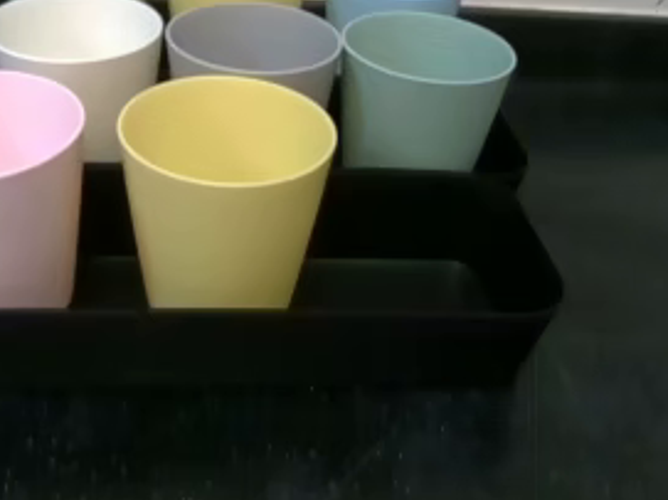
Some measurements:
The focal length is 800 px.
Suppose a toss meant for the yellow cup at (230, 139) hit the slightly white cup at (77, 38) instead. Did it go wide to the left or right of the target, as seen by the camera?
Left
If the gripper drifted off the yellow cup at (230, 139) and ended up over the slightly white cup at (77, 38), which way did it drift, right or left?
Left
